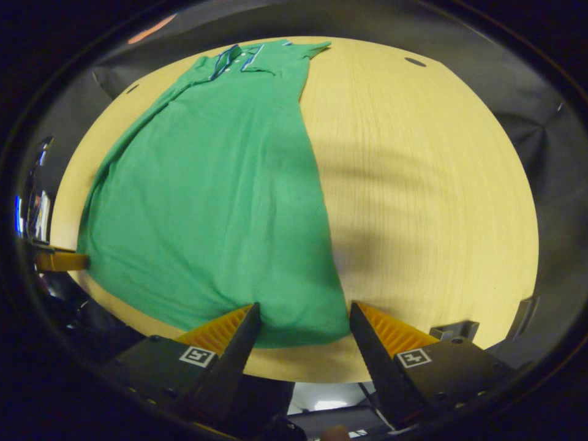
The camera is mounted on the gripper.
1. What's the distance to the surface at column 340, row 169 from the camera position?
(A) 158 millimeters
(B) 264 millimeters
(A)
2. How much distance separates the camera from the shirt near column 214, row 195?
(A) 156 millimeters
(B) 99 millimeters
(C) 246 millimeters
(A)
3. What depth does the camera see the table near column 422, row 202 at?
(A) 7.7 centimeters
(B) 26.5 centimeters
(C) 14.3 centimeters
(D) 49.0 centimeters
(C)
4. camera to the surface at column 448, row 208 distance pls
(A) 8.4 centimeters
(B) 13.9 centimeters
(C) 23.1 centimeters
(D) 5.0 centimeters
(B)
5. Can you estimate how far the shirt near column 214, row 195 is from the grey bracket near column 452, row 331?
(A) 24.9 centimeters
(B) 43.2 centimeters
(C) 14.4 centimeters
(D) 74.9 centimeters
(A)
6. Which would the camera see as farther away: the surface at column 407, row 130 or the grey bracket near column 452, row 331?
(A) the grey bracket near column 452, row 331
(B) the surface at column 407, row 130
(B)
